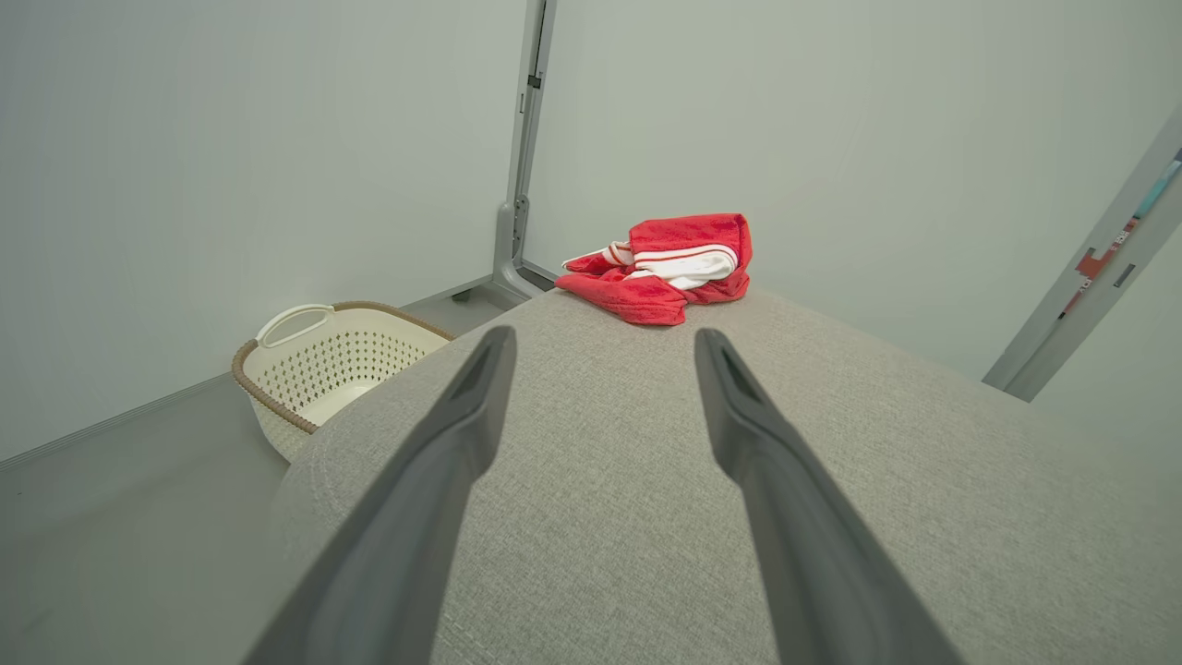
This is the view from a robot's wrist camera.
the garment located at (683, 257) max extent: 20.1 centimeters
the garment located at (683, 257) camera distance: 46.0 centimeters
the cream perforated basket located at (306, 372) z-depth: 70.0 centimeters
